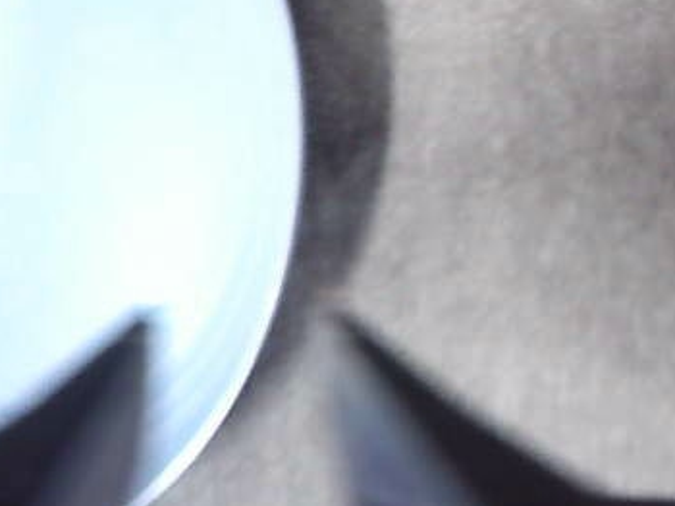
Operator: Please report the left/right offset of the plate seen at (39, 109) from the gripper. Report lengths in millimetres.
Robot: left: 60 mm
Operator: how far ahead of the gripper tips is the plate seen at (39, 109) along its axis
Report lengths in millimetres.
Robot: 138 mm
